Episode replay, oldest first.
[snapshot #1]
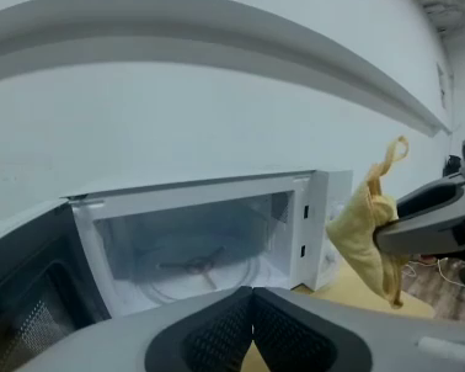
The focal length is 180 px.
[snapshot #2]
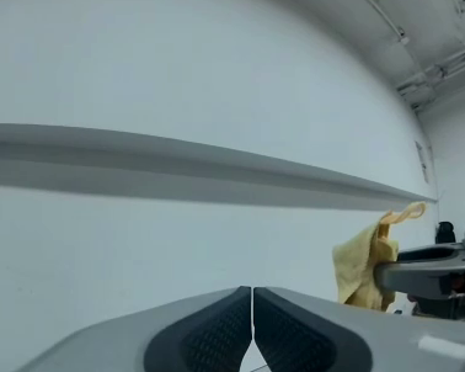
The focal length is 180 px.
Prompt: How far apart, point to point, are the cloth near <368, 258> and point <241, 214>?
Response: 58.2 centimetres

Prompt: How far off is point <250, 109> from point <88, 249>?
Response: 72.6 centimetres

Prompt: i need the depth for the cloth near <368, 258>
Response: 15.2 centimetres

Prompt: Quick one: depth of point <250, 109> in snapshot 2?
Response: 67.0 centimetres

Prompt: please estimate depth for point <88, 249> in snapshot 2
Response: 49.3 centimetres

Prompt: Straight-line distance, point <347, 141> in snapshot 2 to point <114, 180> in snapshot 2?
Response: 110.6 centimetres

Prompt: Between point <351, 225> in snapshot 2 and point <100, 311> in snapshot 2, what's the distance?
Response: 127.4 centimetres

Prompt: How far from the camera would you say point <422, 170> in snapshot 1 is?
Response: 140.2 centimetres

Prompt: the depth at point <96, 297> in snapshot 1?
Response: 16.2 centimetres

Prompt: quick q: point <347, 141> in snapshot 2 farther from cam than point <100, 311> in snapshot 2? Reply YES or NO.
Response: YES

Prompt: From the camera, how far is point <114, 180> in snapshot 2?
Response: 57.5 centimetres

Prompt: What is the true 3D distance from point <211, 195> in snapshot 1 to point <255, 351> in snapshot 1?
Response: 24.6 centimetres

